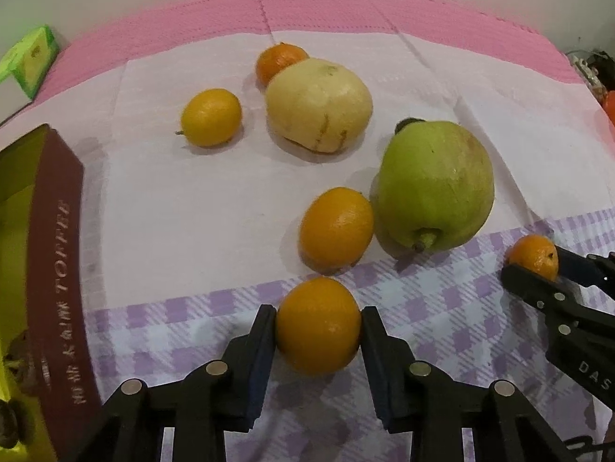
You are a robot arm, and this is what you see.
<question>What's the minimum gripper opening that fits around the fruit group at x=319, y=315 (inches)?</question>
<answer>Approximately 1.3 inches.</answer>
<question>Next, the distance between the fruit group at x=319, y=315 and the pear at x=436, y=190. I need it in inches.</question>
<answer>Approximately 2.7 inches.</answer>
